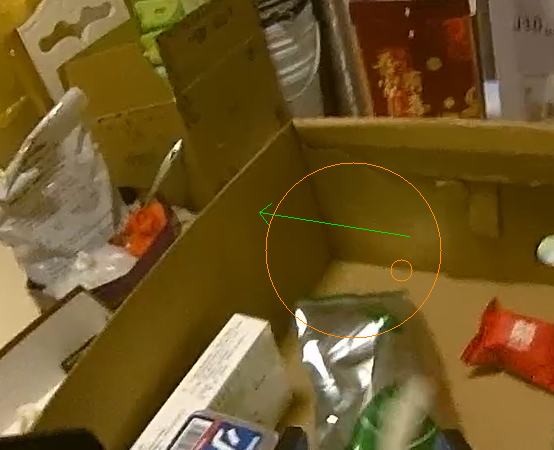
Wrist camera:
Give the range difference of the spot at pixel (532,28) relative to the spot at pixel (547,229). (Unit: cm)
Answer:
~6.3 centimeters
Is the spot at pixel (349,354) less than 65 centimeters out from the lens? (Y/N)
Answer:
Y
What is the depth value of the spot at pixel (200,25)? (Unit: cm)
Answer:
~115.2 centimeters
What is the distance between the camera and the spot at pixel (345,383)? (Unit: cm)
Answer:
~33.7 centimeters
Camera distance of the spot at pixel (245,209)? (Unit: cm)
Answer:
~38.6 centimeters
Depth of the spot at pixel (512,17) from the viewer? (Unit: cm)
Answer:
~43.8 centimeters
